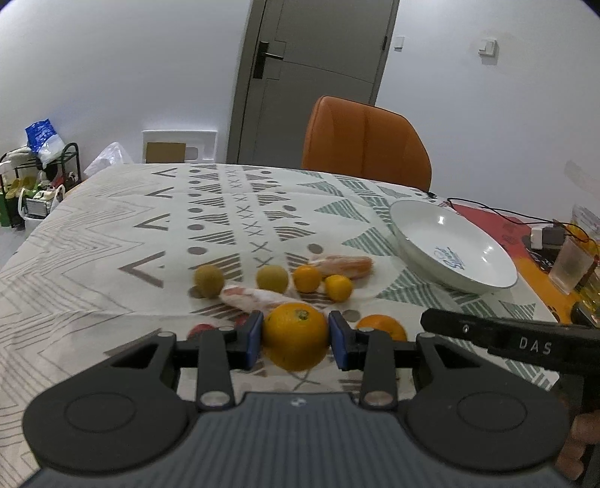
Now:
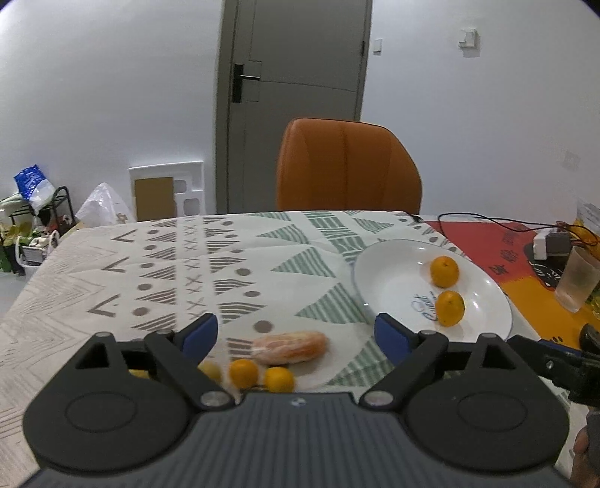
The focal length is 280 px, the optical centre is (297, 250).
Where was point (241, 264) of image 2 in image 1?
[286, 202]
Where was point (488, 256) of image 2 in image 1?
[491, 235]
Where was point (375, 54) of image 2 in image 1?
[395, 50]
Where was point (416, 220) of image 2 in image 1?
[430, 196]
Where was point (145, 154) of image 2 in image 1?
[160, 119]
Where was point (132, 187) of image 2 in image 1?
[144, 149]
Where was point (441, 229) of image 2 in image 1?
[452, 207]
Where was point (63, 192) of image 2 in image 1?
[72, 148]
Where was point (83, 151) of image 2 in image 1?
[98, 109]
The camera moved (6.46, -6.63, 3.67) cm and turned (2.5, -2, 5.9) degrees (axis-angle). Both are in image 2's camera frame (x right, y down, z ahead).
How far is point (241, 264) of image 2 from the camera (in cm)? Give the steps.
In image 1: (286, 202)
Lens distortion: small
Corrected for the turn = (286, 202) rotated by (-2.5, 2, -5.9) degrees = (292, 215)
Shift in x = 292 − 241 = 51 px
Pixels from centre = 292 − 297 = -5 px
Depth = (focal length × move right − pixels from centre × move ahead) / shift = (280 × 6.46 − (-5) × 3.67) / 51 = (1808.8 − (-18.35)) / 51 = 1827.15 / 51 = 35.8 cm
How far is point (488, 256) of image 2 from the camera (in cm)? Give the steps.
In image 1: (491, 235)
Lens distortion: too large to triangulate
Estimated depth ≈ 45.8 cm
